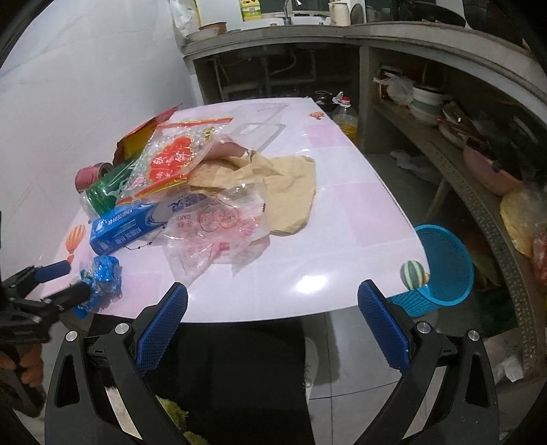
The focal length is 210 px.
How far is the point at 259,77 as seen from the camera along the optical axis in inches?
51.04

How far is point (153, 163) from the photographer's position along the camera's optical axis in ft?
0.747

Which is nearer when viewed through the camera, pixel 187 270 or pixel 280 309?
pixel 280 309

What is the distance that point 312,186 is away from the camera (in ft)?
0.818

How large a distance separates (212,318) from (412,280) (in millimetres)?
185

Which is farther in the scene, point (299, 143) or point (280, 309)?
point (299, 143)

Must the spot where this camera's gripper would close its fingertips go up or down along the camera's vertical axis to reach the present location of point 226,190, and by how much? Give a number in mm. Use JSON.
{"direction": "up", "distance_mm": 75}

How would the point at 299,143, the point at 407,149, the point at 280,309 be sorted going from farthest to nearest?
the point at 407,149 > the point at 299,143 > the point at 280,309

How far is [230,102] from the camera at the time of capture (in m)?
0.589

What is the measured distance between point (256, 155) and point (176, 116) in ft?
1.654

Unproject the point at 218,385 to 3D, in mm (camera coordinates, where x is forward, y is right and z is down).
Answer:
(148, -48, 146)

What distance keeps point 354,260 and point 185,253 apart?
6.40 inches

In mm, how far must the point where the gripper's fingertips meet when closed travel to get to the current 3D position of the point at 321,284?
62

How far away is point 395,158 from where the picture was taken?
3.508 feet

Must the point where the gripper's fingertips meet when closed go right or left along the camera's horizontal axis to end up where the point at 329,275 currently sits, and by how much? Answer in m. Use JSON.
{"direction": "right", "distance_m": 0.050}

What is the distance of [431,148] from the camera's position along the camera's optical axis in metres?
0.535

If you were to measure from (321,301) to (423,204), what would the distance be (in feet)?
3.172

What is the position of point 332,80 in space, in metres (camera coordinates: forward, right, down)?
(1.219, 0.449, -1.065)

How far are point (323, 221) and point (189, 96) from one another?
4.101 feet

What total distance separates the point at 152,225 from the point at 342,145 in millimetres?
316

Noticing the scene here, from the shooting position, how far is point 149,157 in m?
0.234

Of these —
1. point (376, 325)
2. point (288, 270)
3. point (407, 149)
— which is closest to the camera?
point (376, 325)

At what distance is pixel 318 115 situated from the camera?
0.424 metres

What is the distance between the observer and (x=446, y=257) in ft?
1.615

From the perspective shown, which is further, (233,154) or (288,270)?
(233,154)

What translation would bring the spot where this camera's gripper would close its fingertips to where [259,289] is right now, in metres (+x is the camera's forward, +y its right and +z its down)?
(0.048, -0.011, 0.018)

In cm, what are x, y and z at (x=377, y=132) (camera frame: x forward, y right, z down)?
(102.4, 61.8, -54.1)
